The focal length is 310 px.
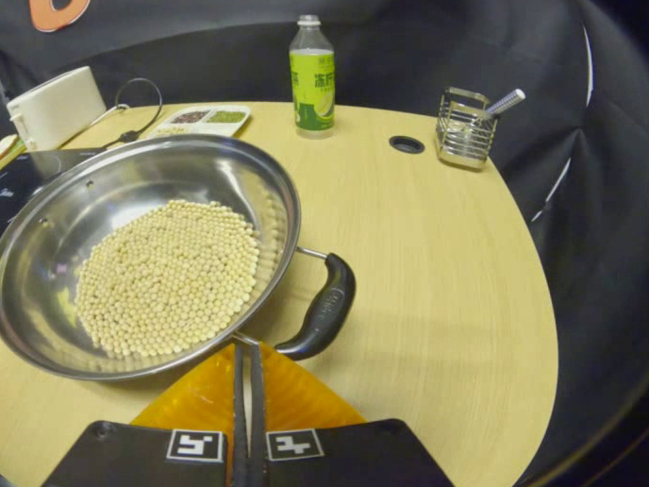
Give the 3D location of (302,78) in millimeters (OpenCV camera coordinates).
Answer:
(-16, -257, 365)

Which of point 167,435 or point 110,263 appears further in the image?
point 110,263

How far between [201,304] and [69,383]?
0.472ft

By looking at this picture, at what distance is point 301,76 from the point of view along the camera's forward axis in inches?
14.27

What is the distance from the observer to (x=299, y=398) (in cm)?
10.0

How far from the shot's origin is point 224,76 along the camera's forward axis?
0.579 m

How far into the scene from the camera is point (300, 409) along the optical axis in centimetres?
9.3

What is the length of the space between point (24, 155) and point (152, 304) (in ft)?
1.527

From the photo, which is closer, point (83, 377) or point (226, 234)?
point (83, 377)

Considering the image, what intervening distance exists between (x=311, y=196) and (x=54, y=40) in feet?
2.976

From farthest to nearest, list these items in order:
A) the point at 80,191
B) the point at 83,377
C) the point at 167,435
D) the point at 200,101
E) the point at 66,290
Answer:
the point at 200,101, the point at 80,191, the point at 66,290, the point at 83,377, the point at 167,435

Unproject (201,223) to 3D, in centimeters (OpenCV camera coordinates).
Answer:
(-11.5, -2.2, 26.7)

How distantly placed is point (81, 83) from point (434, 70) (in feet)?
2.643

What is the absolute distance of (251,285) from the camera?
0.223 meters

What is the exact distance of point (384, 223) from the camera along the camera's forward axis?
316mm

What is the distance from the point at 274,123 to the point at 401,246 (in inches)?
13.47

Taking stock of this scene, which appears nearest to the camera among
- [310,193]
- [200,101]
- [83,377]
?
[83,377]

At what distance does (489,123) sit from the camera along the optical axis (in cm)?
34.8

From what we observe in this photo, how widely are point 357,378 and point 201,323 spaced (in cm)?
12.3

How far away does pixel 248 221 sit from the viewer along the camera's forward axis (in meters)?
0.269

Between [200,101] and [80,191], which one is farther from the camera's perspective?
[200,101]

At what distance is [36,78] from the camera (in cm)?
47.0

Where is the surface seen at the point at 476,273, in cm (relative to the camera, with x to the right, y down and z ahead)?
(15.3, 3.3, 27.3)
